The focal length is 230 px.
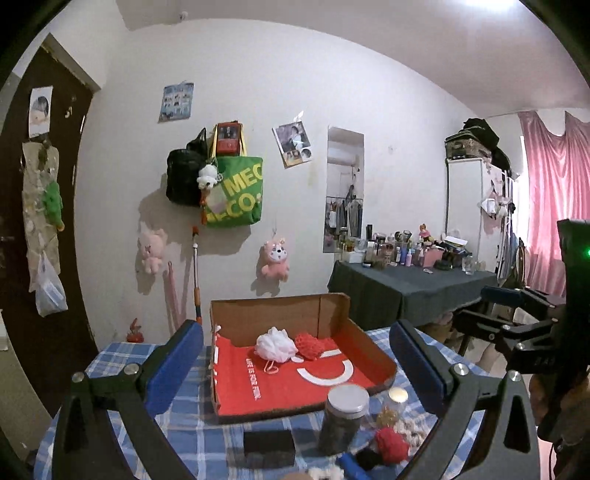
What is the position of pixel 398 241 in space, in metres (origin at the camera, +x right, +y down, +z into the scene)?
(0.751, -0.108, 1.541)

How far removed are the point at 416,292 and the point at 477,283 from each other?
69.2 centimetres

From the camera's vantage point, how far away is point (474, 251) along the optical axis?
151.2cm

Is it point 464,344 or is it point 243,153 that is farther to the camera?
point 464,344

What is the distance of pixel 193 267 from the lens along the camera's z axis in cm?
127.5

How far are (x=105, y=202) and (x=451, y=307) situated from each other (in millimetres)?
2197

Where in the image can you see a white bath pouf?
(276,344)

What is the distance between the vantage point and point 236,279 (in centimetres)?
137.3

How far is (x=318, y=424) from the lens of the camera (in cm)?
31.6

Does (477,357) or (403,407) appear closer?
(403,407)

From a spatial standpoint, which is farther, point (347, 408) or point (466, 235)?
point (466, 235)

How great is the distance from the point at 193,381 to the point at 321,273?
1.222 meters

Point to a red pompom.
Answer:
(392, 446)

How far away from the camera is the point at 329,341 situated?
0.606 metres

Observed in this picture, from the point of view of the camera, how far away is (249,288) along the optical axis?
1.410 meters

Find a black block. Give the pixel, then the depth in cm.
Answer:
(269,445), 22.0 cm

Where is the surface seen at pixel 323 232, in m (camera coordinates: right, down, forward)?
(0.187, -0.156, 1.489)

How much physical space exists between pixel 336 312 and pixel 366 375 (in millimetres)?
209

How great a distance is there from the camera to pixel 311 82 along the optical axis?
4.107ft

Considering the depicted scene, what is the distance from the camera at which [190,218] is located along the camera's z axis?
121.7 centimetres
